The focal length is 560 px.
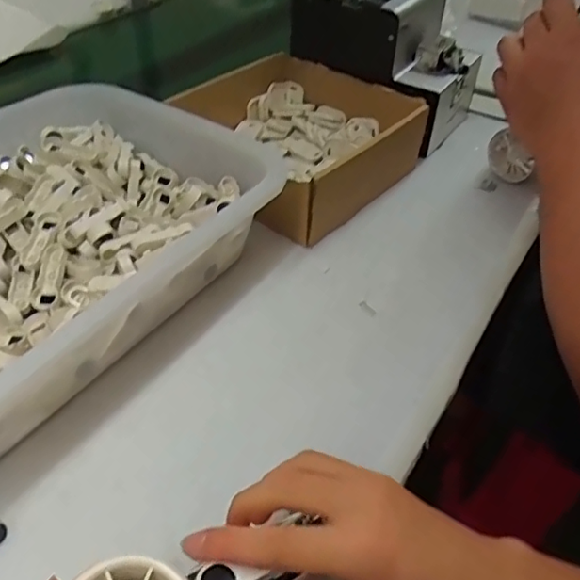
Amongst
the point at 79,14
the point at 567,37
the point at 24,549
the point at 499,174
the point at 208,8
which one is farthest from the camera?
the point at 208,8

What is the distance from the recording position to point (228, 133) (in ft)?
1.563

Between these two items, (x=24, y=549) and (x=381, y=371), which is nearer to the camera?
(x=24, y=549)

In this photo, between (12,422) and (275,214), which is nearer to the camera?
(12,422)

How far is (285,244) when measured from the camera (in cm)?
50.5

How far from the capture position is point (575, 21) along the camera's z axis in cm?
43.5

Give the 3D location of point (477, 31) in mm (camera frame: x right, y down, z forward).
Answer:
(317, -436, 950)

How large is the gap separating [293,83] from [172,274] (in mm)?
344

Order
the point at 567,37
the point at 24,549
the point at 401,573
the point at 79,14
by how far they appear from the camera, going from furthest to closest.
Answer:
1. the point at 79,14
2. the point at 567,37
3. the point at 24,549
4. the point at 401,573

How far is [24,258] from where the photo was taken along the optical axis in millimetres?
415

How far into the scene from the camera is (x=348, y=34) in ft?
1.862

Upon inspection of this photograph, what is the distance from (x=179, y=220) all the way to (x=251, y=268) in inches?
2.98

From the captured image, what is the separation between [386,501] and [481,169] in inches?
16.53

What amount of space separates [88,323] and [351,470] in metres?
0.190

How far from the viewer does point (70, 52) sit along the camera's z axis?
897 millimetres

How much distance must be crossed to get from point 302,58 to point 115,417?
434mm

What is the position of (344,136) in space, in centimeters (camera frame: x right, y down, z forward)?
(5.6, -15.8, 58.2)

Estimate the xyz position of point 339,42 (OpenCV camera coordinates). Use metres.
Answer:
(0.051, -0.254, 0.579)

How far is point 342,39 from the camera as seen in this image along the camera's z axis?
57.4 centimetres

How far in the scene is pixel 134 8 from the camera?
0.930 metres

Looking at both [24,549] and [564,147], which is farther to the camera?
[564,147]

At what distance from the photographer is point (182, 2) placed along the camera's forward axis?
1114 millimetres

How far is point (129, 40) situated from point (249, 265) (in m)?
0.652
